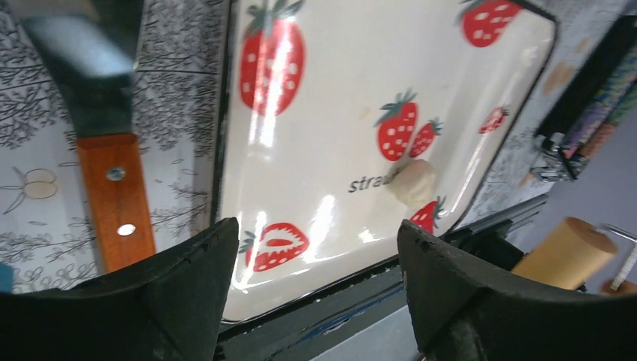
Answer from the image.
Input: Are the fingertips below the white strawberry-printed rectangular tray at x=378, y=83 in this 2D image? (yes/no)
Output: Yes.
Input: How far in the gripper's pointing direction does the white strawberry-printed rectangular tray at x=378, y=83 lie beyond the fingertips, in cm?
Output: 11.7 cm.
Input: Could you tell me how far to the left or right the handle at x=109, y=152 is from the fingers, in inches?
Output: 3.4 in to the left, roughly.
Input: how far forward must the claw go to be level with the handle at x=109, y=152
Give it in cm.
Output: Something like 1.5 cm.
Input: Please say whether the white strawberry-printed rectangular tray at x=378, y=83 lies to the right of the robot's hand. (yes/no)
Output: yes
